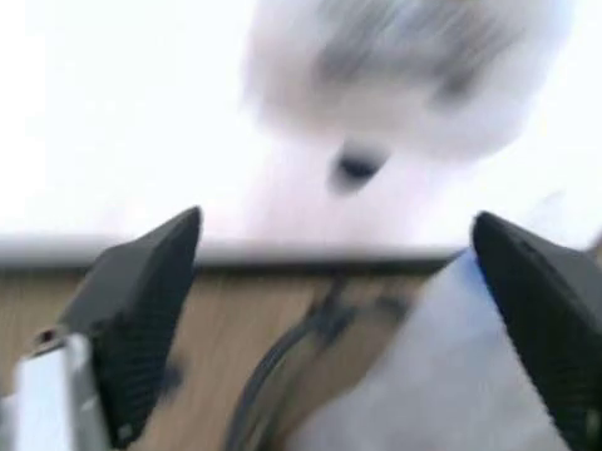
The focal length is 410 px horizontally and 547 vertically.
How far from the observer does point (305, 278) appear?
2.042 ft

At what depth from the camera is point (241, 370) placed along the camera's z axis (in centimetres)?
54.9

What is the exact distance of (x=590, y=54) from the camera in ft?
1.57

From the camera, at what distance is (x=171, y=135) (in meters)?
0.43

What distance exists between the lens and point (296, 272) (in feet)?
2.01

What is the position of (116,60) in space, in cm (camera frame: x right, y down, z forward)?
(-16.8, -11.2, 37.2)

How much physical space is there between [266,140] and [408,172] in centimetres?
19.6

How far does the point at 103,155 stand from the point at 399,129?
329 mm

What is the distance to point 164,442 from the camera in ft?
1.59

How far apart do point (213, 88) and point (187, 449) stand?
0.32 meters

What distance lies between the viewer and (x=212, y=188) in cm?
48.5

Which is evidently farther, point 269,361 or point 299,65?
point 269,361

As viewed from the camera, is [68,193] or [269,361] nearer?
[68,193]

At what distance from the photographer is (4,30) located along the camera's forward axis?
33.8 centimetres

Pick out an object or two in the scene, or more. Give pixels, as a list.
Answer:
- bag (419, 426)

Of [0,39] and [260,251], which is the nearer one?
[0,39]

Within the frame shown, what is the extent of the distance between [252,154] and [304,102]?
0.258 ft

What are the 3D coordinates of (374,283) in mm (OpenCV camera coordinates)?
(119, 71, 662)
